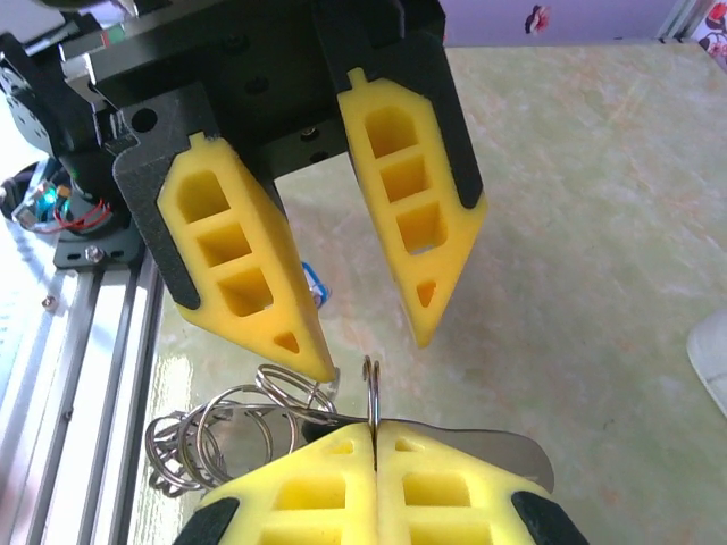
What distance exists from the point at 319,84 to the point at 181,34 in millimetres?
38

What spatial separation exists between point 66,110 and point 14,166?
196 millimetres

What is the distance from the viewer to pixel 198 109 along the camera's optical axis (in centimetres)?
10.3

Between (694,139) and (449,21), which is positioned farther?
(449,21)

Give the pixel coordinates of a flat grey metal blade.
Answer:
(499, 443)

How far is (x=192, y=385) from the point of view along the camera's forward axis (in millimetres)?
326

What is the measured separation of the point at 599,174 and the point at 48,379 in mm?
542

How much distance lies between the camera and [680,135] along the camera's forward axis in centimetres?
51.9

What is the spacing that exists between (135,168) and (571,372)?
0.344 metres

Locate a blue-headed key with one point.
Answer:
[315, 285]

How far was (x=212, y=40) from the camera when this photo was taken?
10.0 cm

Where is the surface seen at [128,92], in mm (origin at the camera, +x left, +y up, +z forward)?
(56, 43, 104)

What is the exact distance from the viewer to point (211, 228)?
0.332ft

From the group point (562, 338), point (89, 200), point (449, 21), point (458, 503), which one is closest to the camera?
point (458, 503)

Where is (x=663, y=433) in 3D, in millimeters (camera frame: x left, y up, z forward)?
(-222, -119, 326)

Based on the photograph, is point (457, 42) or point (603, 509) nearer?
point (603, 509)

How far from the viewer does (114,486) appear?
0.289 metres

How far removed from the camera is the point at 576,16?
2.204 ft

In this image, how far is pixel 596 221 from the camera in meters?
0.437
